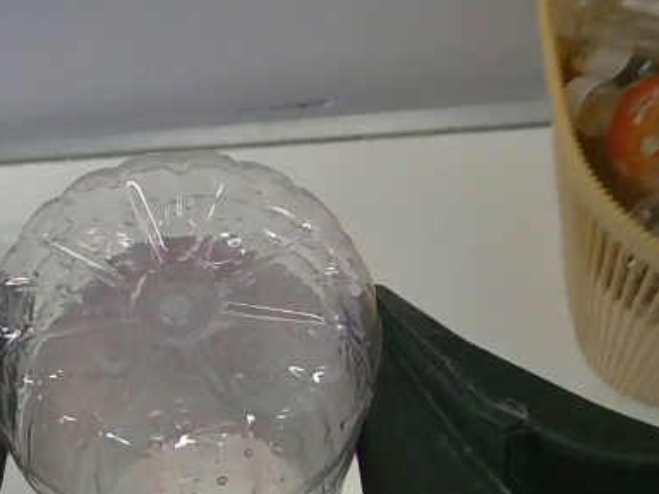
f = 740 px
Query: I want to know how far the surface at (x=0, y=313) is from the camera. Tell me briefly.
Result: Approximately 0.12m.
Query: What is the distance between the camera and the surface at (x=551, y=469)? Tell me briefly.
Result: The camera is 0.07m from the surface at (x=551, y=469).
Query: From where the camera is, is the surface at (x=515, y=271) the more distant one compared to the surface at (x=35, y=405)? (yes/no)
Result: Yes
Query: What's the range from the camera to the surface at (x=88, y=256)? Tell me briefly.
Result: The depth is 0.12m.
Query: From the camera, how far is the surface at (x=208, y=292)? Tell me briefly.
Result: 0.12m or so.
